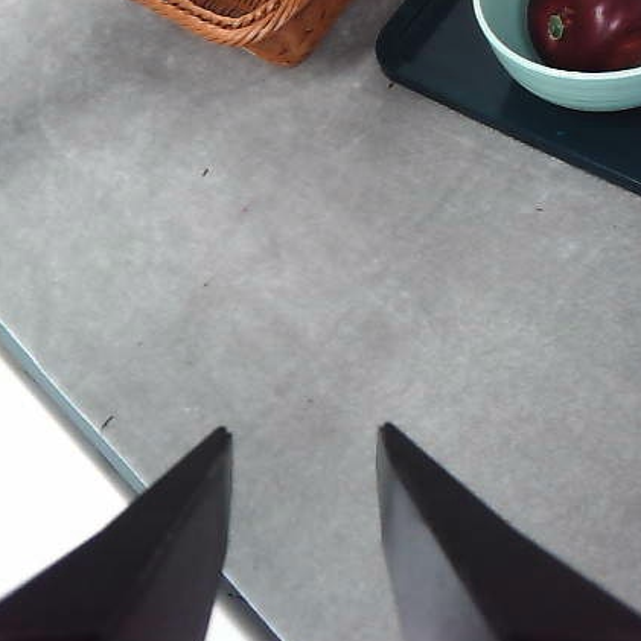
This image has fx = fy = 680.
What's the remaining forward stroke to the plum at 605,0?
Roughly 219 mm.
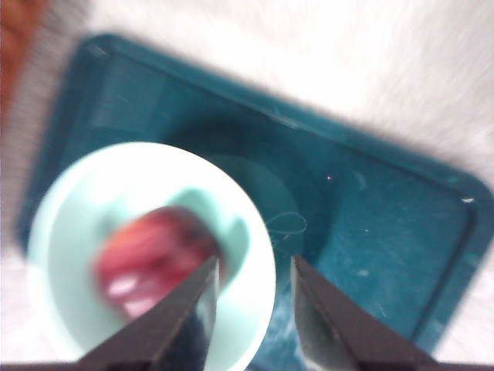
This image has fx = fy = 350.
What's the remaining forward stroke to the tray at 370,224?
Roughly 66 mm.
